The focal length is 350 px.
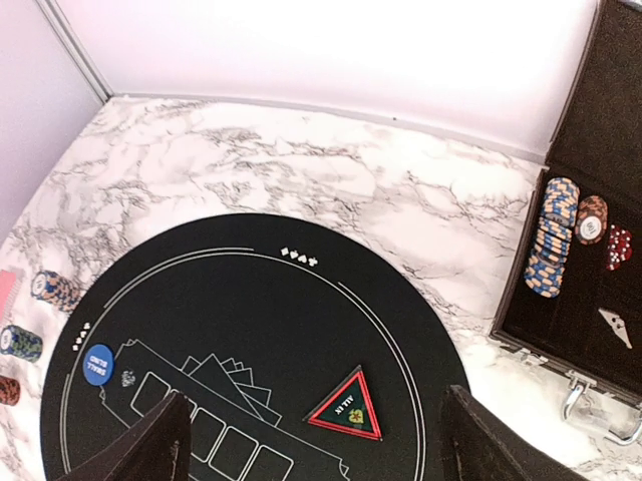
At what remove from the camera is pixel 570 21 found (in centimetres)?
22.3

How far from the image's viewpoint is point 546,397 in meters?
0.240

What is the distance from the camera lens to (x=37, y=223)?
462 mm

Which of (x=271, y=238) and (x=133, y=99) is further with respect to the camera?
(x=133, y=99)

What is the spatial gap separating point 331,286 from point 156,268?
0.202 metres

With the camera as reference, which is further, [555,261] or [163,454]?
[555,261]

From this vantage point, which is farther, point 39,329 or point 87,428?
point 39,329

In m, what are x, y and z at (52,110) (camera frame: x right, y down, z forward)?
(-0.552, -0.271, 0.556)

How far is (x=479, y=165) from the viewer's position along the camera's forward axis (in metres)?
0.370

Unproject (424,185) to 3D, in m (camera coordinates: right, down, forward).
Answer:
(0.125, -0.058, 0.368)

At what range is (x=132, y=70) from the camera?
1.866 ft

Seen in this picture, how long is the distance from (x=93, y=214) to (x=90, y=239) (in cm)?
4.5

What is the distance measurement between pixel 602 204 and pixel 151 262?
1.678 feet

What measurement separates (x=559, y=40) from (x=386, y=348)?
351 mm

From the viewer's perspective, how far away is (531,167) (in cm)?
35.7

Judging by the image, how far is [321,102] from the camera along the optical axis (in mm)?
461

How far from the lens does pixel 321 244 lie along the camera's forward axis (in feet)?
1.154
